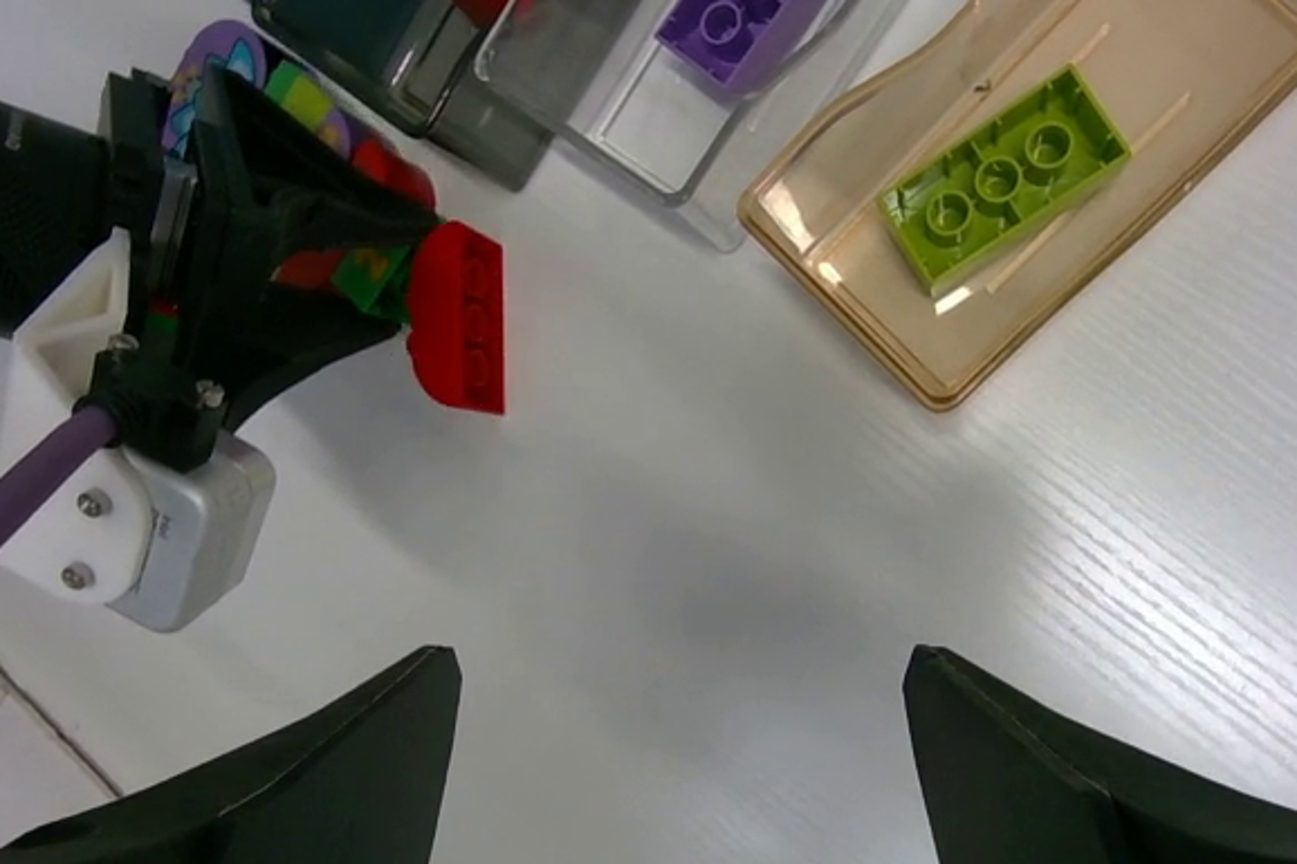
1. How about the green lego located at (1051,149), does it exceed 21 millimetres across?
yes
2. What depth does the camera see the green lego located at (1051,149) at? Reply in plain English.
The camera depth at the green lego located at (1051,149) is 255 millimetres.
